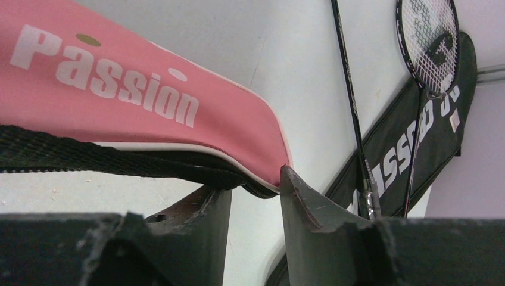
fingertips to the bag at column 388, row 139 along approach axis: 0.161 m
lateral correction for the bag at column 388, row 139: Right
